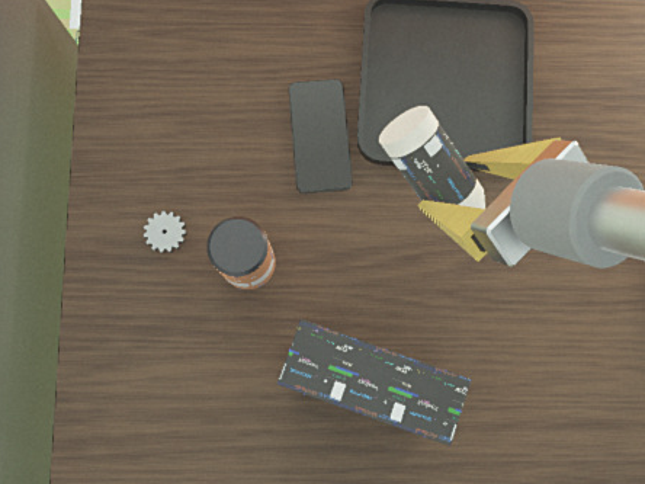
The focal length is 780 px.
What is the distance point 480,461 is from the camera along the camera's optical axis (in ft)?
3.003

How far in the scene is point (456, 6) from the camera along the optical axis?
1013 millimetres

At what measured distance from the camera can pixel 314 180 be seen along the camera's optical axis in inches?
38.21

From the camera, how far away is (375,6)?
101.4 centimetres

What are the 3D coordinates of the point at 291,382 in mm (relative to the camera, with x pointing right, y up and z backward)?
(-29, -133, -737)

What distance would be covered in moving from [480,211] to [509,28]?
508 mm

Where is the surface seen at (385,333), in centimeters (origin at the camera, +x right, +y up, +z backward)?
(7.7, -11.1, -94.4)

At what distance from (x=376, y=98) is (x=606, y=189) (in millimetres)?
532

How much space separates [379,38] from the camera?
1.010 metres

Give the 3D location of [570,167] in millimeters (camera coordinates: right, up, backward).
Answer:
(167, 50, -519)

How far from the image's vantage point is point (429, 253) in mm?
961

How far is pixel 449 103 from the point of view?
3.258 ft

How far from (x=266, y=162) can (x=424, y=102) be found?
0.216 metres

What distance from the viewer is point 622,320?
0.944 metres

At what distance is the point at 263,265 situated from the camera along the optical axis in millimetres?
854
